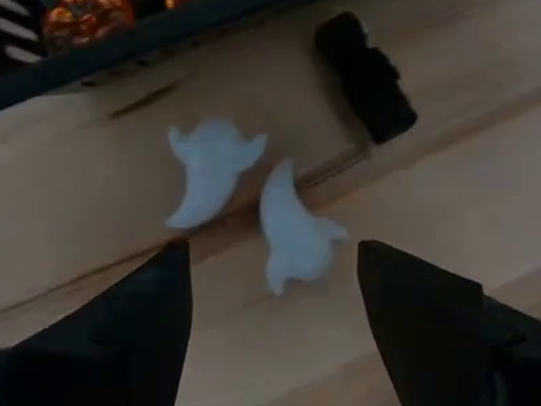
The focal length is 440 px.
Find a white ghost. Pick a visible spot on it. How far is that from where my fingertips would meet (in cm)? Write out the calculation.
Where the fingertips would meet: pixel (285, 262), depth ≈ 11.0 cm
White ghost: pixel (217, 155), depth ≈ 11.2 cm
Forward = object depth − fingertip depth = 11.2 − 11.0 = 0.2 cm
Right of the fingertips ≈ -1.7 cm
Down from the fingertips ≈ -2.7 cm
Straight-line distance = √(forward² + right² + down²) = √(0.2² + (-1.7)² + (-2.7)²) = 3.2 cm
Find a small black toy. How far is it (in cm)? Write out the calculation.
Position in the image: (366, 70)
Edges: (333, 19), (401, 134)
Span in pixels = √((401 − 333)² + (134 − 19)²) = 134 px
Real span ≈ 3.4 cm
Depth = focal length × real span ÷ span in pixels = 440 × 3.4 ÷ 134 = 11.2 cm
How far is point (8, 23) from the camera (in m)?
0.102
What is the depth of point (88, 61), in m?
0.067
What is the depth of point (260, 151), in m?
0.113
